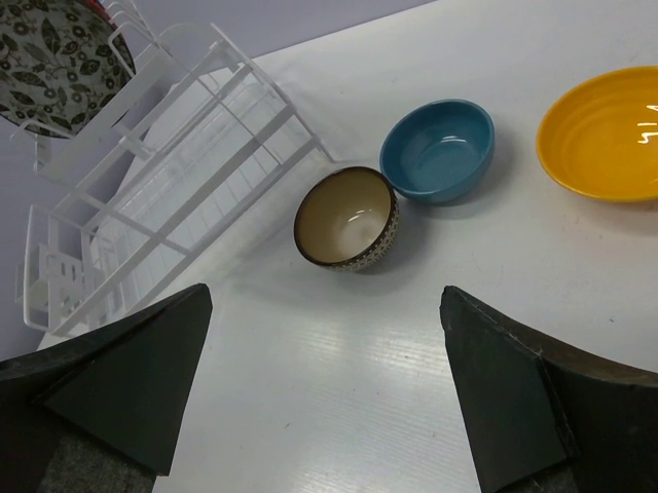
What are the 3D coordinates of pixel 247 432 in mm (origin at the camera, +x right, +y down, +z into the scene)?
(-93, 195, 414)

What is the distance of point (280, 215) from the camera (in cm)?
53.5

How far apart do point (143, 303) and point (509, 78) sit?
21.35 inches

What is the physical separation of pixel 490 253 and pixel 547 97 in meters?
0.184

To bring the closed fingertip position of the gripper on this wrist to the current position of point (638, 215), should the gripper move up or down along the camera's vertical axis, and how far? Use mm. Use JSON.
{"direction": "up", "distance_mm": 42}

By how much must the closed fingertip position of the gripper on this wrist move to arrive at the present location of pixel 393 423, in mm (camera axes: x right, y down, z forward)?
(54, 137, 199)

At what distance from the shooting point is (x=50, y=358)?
79 millimetres

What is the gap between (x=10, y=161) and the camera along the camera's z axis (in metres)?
0.705

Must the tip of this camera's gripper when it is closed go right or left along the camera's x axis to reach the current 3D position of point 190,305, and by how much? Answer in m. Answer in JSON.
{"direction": "left", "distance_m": 0.042}

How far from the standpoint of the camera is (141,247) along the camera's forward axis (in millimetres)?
476

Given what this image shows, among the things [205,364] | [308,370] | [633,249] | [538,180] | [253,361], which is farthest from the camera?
[205,364]

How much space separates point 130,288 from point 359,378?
42.4cm

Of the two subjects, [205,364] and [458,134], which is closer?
[458,134]

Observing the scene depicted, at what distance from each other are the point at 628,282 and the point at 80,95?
475 millimetres

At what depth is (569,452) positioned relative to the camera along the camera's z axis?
6.5cm

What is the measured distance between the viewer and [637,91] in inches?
13.11

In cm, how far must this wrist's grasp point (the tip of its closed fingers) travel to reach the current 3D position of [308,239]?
28.1

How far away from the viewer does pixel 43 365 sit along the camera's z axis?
0.075 meters

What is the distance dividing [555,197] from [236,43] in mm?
639

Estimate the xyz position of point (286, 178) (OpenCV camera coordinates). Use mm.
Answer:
(-71, -92, 562)

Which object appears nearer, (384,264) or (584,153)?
(584,153)

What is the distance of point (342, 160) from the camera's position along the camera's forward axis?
1.717 ft

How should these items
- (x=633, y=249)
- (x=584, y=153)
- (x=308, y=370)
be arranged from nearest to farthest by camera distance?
(x=633, y=249) < (x=584, y=153) < (x=308, y=370)

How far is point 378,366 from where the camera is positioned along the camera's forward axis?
0.377 meters

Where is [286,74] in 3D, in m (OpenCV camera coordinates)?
(-0.087, -0.289, 0.685)

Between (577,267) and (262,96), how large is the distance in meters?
0.549

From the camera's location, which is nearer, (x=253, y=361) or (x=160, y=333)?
(x=160, y=333)
